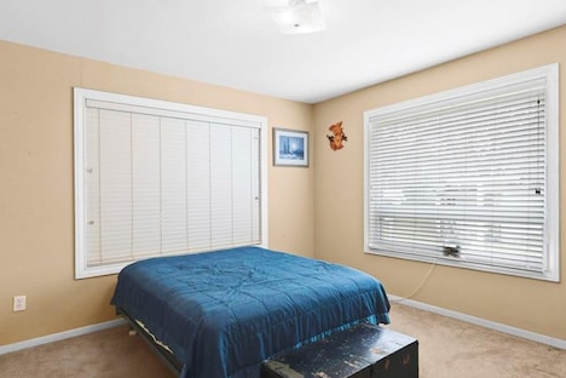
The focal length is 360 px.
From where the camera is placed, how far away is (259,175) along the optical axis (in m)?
4.47

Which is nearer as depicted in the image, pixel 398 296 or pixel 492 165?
pixel 492 165

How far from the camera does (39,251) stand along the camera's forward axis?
10.5ft

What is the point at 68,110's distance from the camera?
3.37m

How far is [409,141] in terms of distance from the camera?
12.3 feet

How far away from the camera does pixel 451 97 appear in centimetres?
328

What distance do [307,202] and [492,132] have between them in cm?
253

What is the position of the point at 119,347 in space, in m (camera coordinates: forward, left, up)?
(3.01, 1.30, -1.28)

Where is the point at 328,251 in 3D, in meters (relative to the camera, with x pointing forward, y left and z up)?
(4.75, -0.62, -0.84)

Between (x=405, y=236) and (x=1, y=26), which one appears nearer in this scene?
(x=1, y=26)

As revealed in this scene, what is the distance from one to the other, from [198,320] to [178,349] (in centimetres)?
26

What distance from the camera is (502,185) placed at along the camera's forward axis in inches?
114

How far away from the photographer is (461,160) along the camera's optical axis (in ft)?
10.6

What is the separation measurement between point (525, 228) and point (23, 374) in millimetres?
3878

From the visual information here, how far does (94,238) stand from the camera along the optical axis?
137 inches

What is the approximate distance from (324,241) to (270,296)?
2750 millimetres

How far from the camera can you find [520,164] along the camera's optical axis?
2795 millimetres

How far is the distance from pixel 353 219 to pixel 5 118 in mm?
3424

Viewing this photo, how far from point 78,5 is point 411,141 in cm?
300

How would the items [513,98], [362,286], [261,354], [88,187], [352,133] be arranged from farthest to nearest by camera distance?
[352,133] > [88,187] > [513,98] > [362,286] > [261,354]

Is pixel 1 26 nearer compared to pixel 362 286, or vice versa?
pixel 362 286

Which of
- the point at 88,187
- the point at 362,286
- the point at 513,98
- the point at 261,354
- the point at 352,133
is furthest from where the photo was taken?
the point at 352,133

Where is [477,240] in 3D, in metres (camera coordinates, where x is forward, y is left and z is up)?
(3.09, -1.77, -0.47)
